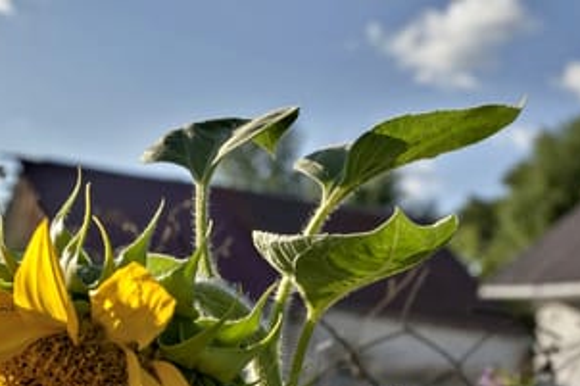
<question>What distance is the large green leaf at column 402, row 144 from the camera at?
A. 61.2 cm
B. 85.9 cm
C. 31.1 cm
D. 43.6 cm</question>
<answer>B. 85.9 cm</answer>
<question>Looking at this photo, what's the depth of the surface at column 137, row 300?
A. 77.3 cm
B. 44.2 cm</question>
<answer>A. 77.3 cm</answer>
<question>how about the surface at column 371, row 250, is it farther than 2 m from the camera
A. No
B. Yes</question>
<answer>A. No</answer>
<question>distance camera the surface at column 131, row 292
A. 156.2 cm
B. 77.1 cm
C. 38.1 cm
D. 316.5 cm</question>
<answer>B. 77.1 cm</answer>
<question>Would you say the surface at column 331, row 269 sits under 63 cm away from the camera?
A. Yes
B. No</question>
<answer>B. No</answer>
